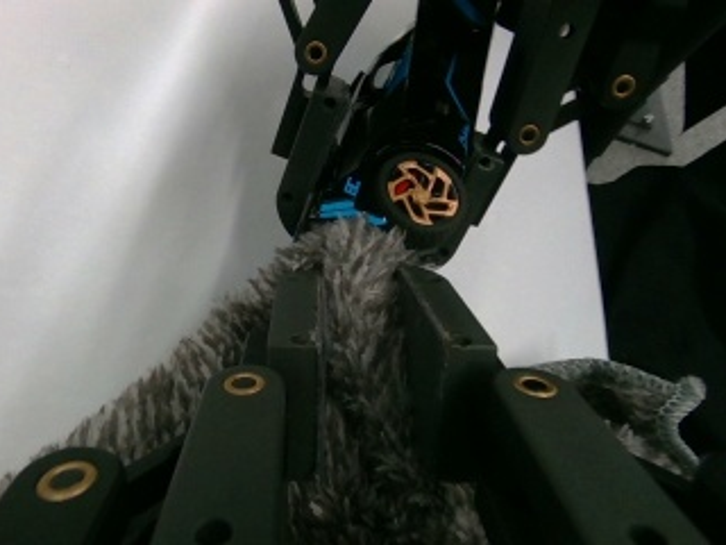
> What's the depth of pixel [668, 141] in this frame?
1.288 meters.
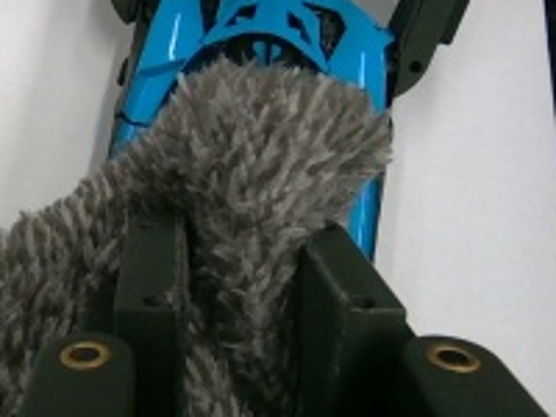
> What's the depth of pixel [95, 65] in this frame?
0.167 meters.
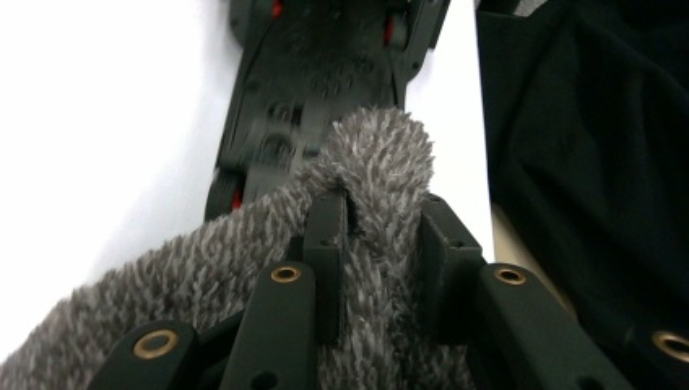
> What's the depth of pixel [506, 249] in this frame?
0.273 meters.
